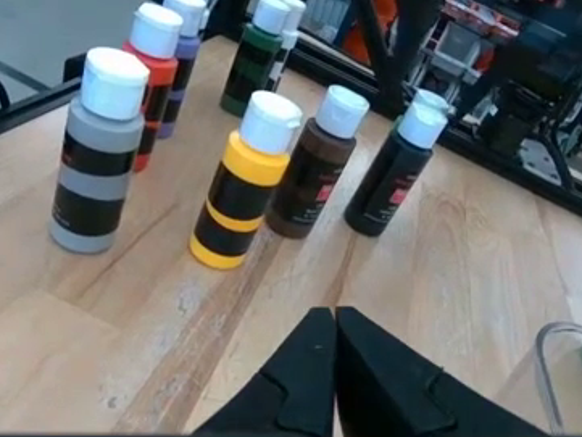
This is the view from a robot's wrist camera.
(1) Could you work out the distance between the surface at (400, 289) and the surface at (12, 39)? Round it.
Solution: Around 235 centimetres
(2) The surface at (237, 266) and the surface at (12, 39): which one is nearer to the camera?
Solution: The surface at (237, 266)
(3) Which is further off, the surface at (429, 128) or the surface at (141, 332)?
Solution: The surface at (429, 128)
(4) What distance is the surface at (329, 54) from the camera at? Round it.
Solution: Around 67 centimetres
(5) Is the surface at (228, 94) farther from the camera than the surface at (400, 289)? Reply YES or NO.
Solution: YES
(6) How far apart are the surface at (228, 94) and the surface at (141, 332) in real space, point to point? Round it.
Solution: Around 27 centimetres
